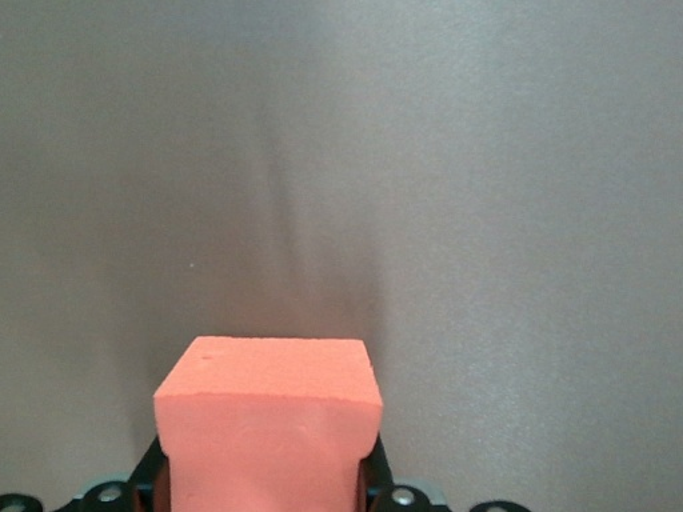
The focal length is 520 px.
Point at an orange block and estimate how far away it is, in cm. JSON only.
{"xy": [267, 420], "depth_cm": 12.8}
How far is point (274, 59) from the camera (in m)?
0.181
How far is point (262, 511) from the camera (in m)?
0.132
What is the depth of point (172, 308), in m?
0.192
